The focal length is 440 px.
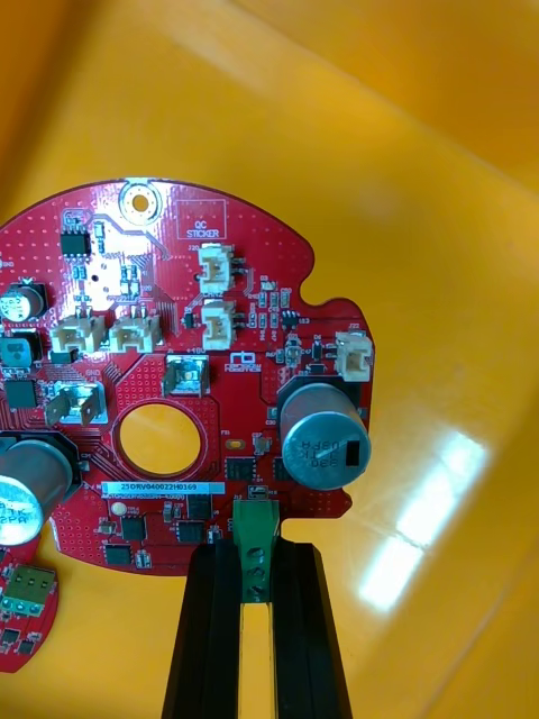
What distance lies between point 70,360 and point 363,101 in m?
0.136

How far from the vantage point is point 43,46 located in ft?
0.475

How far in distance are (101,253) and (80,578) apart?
0.157 m

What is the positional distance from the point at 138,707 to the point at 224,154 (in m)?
0.244

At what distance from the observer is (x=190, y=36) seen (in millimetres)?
152

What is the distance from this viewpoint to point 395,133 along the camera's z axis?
0.161m

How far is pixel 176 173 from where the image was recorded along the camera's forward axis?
6.26 inches

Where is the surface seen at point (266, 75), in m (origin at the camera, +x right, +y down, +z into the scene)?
(0.003, -0.097, 0.155)

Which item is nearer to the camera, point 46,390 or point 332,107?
point 46,390

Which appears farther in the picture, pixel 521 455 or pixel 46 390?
pixel 521 455

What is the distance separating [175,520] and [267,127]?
0.134 meters

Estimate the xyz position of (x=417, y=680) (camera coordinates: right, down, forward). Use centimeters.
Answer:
(7.5, 15.7, 20.7)

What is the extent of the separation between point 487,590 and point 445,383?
0.101m

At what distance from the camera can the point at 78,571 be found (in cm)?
18.5

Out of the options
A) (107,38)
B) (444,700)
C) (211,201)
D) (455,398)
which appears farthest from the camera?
(444,700)

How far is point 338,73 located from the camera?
15.6 cm

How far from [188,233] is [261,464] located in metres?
0.056

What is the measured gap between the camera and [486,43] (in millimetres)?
113

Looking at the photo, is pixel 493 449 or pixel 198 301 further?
pixel 493 449

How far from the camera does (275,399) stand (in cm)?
10.2

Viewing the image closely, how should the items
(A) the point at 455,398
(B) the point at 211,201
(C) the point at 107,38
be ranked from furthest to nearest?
(A) the point at 455,398
(C) the point at 107,38
(B) the point at 211,201

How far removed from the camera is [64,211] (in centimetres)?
8.9

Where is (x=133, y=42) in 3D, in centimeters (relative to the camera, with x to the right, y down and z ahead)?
(-4.3, -10.6, 15.1)
